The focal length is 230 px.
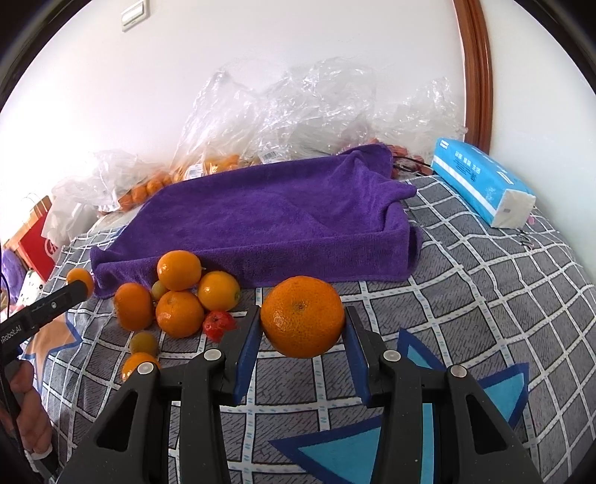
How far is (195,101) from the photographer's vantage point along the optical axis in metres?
0.33

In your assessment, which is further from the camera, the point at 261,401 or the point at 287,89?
the point at 287,89

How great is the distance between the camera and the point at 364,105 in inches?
10.92

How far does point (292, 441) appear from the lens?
9.2cm

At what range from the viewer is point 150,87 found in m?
0.35

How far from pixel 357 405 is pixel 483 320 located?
10.4cm

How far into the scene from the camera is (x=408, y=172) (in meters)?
0.32

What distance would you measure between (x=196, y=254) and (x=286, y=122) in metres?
0.27

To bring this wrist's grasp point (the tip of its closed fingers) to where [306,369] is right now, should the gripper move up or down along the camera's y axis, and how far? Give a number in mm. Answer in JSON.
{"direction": "down", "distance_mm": 36}

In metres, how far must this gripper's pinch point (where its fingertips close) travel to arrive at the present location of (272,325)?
0.03

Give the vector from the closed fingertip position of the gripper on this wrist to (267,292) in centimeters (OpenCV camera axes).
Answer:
(-2.9, -0.5, 5.6)

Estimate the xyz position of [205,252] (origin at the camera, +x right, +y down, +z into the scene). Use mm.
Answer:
(-79, -1, 176)

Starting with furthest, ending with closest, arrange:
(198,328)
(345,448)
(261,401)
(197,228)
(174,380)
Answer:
(197,228)
(198,328)
(261,401)
(345,448)
(174,380)

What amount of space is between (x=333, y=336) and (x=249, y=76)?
1.644 ft

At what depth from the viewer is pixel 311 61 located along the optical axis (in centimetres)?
34.7

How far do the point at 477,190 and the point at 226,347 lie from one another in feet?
0.98

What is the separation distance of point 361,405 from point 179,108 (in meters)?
0.60

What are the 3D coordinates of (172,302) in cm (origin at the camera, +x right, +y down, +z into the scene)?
(-9.8, 3.6, 15.0)

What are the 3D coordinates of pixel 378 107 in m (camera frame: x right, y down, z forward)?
(0.165, -0.315, 0.400)

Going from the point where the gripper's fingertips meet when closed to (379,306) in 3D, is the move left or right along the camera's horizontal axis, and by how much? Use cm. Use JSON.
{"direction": "right", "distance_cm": 5.6}

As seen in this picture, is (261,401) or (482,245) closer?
(261,401)

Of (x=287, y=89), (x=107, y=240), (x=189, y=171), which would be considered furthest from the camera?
(x=189, y=171)

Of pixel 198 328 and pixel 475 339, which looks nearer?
pixel 475 339

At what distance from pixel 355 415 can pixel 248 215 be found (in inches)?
9.54

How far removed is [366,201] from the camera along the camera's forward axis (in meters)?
0.26

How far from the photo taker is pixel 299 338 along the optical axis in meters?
0.10

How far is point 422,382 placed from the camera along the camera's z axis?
6.3cm
